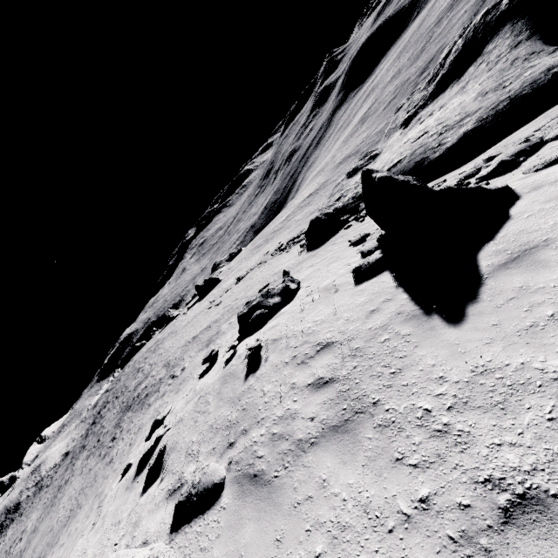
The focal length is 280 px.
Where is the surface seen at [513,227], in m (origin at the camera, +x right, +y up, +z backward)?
(5.10, 1.11, -6.07)

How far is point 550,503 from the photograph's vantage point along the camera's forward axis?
247 cm

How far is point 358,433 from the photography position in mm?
4133

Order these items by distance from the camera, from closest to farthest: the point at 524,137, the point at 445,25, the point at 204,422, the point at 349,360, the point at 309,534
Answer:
the point at 309,534, the point at 349,360, the point at 204,422, the point at 524,137, the point at 445,25

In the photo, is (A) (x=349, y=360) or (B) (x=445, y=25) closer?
(A) (x=349, y=360)

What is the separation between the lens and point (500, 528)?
2.52 m

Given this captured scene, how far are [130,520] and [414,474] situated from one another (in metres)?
6.47

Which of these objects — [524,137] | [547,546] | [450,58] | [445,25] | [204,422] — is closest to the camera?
[547,546]

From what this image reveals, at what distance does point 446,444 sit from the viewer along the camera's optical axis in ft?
10.9

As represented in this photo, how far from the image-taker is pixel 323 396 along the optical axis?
518 cm

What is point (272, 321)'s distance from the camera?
1027cm

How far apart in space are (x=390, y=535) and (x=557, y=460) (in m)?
1.80

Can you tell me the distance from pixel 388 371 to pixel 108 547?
6.82 meters

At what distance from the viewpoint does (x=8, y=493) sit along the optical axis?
53000mm

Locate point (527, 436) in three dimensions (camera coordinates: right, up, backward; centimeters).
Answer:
(262, -166, -295)

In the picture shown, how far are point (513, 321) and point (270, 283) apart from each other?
1617 centimetres

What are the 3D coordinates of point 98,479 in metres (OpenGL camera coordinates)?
(-10.14, -11.32, -15.71)

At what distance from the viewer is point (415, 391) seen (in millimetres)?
4152

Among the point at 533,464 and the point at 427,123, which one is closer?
the point at 533,464

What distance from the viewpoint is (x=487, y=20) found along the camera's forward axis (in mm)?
24750

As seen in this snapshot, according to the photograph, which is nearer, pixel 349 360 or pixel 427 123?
pixel 349 360

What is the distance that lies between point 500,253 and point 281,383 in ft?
17.3

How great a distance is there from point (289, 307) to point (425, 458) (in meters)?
7.31
